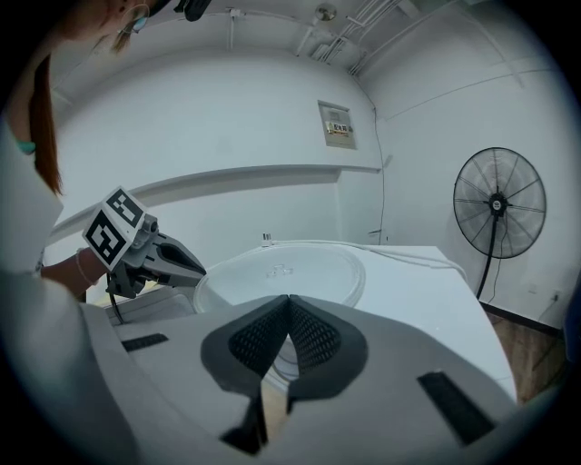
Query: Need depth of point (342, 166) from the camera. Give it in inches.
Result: 52.9 inches.
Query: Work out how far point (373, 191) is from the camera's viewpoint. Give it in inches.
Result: 60.0 inches.
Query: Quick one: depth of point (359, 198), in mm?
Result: 1473 millimetres.
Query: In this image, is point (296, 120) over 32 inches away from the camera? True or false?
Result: True.
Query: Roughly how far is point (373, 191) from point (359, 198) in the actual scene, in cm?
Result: 25.7 centimetres.
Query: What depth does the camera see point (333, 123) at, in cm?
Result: 126.8 centimetres.
